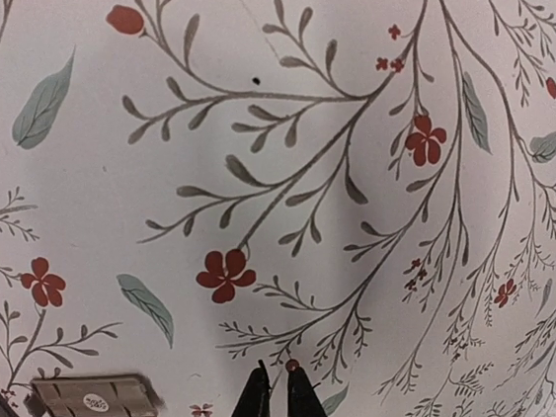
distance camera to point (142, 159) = 8.5 cm.
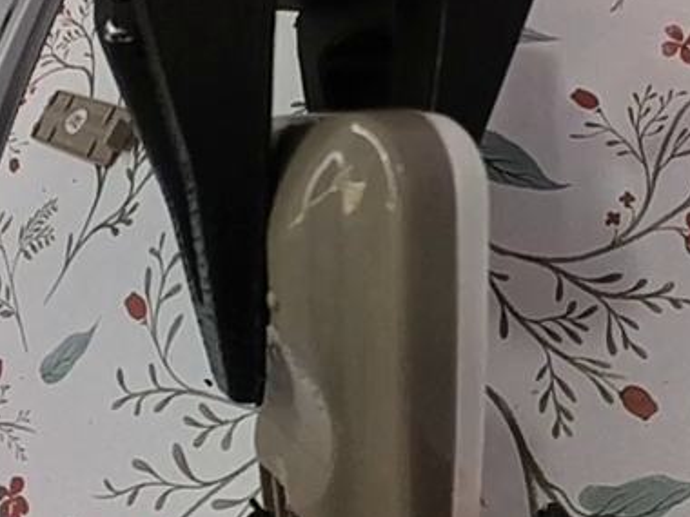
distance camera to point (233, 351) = 8.2 cm.
